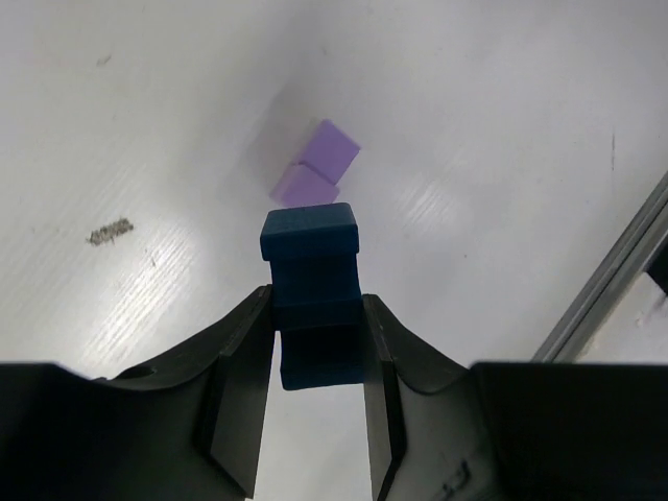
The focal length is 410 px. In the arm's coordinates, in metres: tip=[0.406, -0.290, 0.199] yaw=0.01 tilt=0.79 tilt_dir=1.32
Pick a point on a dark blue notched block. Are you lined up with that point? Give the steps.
Dark blue notched block: pixel (320, 230)
Where the gripper would land if lowered vertically: (317, 300)
Gap right in the image ≈ -0.003 m
Gap up in the image ≈ 0.027 m
Image right, in the arm's axes = (cos(yaw), sin(yaw)) = (cos(0.01), sin(0.01)) = (1.000, 0.010)
Image up, in the arm's axes = (-sin(yaw), cos(yaw)) = (-0.010, 1.000)
Move = gap right × image right + gap up × image up = -0.003 × (1.000, 0.010) + 0.027 × (-0.010, 1.000) = (-0.003, 0.027) m
Goal = tip + move = (0.406, -0.290) + (-0.003, 0.027) = (0.403, -0.263) m
Distance to move = √((-0.003)² + 0.027²) = 0.027 m
Lined up (within 0.02 m)? 0.027 ≥ 0.02, so no
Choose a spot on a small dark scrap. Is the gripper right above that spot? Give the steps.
Small dark scrap: pixel (110, 232)
Where the gripper would land if lowered vertically: (317, 300)
Gap right in the image ≈ -0.114 m
Gap up in the image ≈ 0.013 m
Image right, in the arm's axes = (cos(yaw), sin(yaw)) = (cos(0.01), sin(0.01)) = (1.000, 0.010)
Image up, in the arm's axes = (-sin(yaw), cos(yaw)) = (-0.010, 1.000)
Move = gap right × image right + gap up × image up = -0.114 × (1.000, 0.010) + 0.013 × (-0.010, 1.000) = (-0.114, 0.012) m
Goal = tip + move = (0.406, -0.290) + (-0.114, 0.012) = (0.292, -0.278) m
Distance to move = √((-0.114)² + 0.012²) = 0.115 m
Lined up (within 0.02 m)? 0.115 ≥ 0.02, so no
